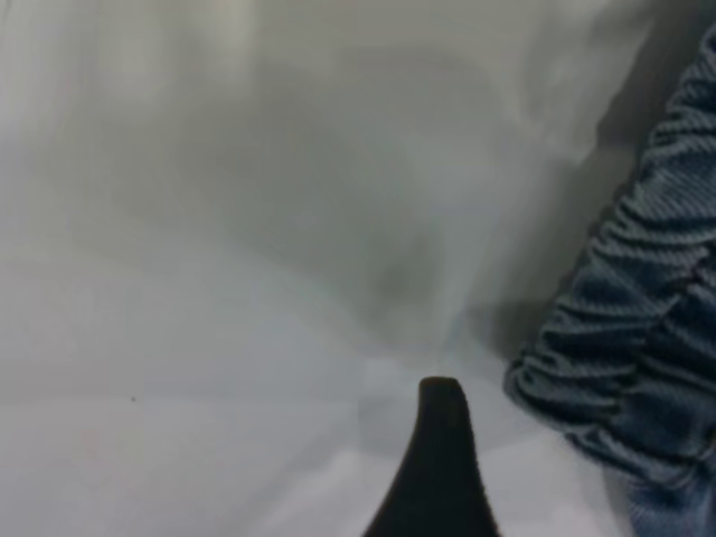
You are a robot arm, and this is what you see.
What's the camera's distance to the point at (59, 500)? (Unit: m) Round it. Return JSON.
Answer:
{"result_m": 0.15}
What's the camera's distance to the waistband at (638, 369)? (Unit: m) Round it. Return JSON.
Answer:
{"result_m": 0.13}
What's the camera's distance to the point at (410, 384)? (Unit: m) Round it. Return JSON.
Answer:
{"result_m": 0.15}
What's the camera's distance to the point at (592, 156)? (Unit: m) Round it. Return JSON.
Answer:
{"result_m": 0.13}
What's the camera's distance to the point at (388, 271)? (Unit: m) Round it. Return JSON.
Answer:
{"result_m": 0.13}
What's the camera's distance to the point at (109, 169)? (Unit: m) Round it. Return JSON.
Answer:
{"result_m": 0.12}
